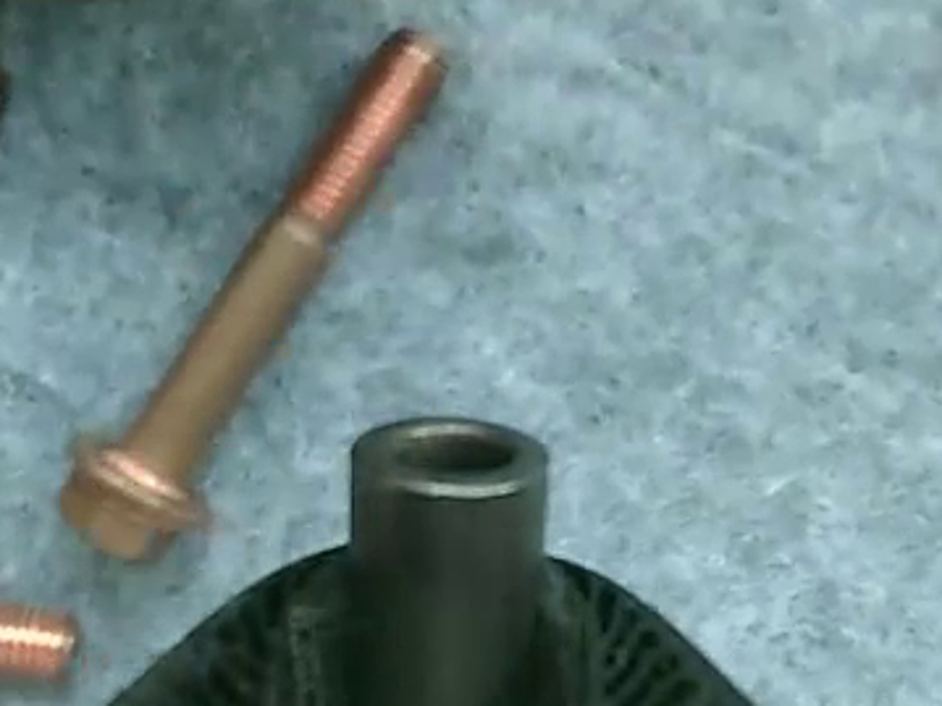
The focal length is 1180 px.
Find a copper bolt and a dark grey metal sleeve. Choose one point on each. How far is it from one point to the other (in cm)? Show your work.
Copper bolt: pixel (127, 497), depth ≈ 14.4 cm
Dark grey metal sleeve: pixel (447, 492), depth ≈ 10.4 cm
Difference in the image plane ≈ 4.1 cm
Depth difference = 14.4 - 10.4 = 4.0 cm
Distance = √(difference in the image plane² + depth difference²) = √(4.1² + 4.0²) = 5.7 cm
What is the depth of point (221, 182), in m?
0.16
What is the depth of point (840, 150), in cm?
15.9
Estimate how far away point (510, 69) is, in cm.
15.9
